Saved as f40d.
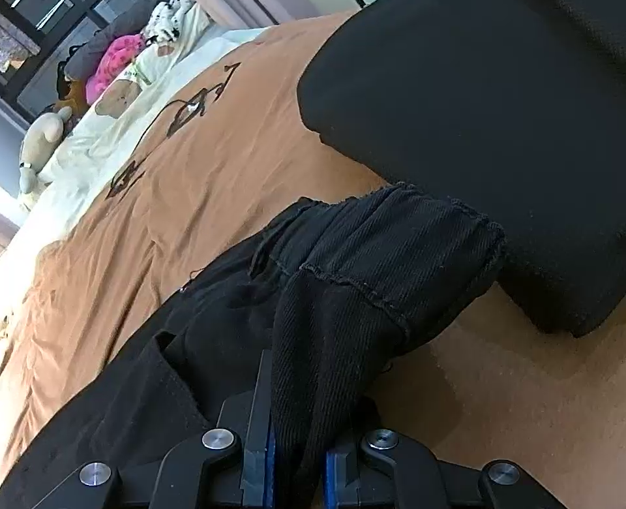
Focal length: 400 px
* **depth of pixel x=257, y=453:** 3 inches.
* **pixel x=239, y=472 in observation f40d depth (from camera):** 3 inches.
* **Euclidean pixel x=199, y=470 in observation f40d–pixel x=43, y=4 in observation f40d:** 108 inches.
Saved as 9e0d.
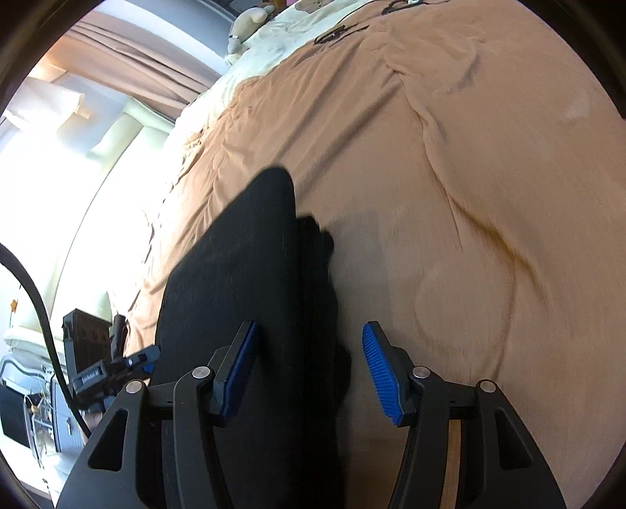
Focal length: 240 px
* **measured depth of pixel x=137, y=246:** 28 inches.
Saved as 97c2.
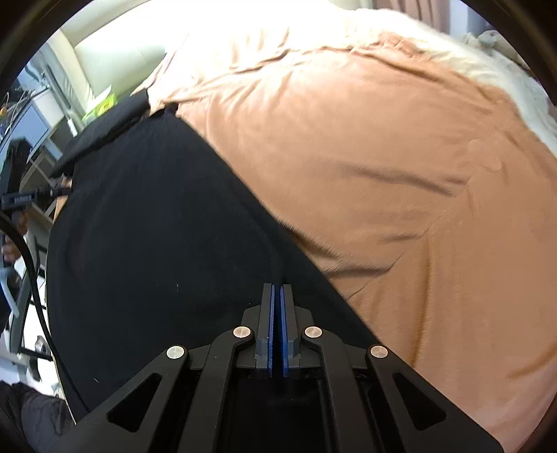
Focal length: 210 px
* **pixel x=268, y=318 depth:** 3 inches.
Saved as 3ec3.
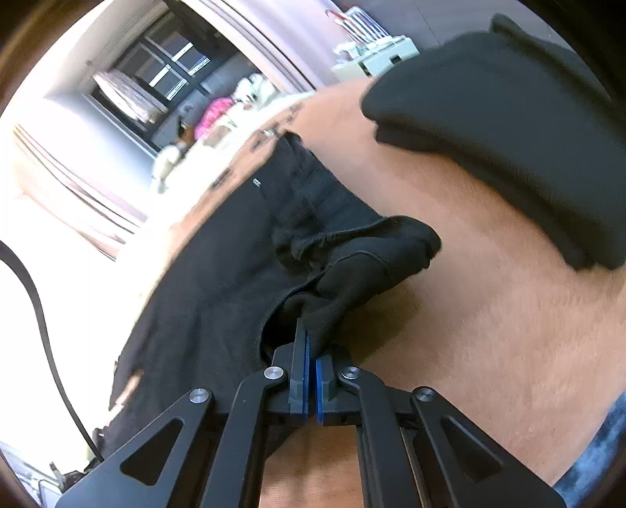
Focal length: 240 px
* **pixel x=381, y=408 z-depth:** 2 inches.
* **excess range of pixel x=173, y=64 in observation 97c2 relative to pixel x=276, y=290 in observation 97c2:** 14 inches.
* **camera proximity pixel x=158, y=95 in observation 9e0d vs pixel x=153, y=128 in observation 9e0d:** Pixel x=158, y=95 in observation 9e0d.
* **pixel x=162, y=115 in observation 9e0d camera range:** 45 inches.
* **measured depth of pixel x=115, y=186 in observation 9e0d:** 36 inches.
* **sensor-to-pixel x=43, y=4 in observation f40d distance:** 67 inches.
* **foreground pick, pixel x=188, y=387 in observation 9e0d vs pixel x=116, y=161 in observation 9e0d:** Pixel x=188, y=387 in observation 9e0d.
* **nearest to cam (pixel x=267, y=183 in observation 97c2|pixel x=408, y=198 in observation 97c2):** Pixel x=408, y=198 in observation 97c2.
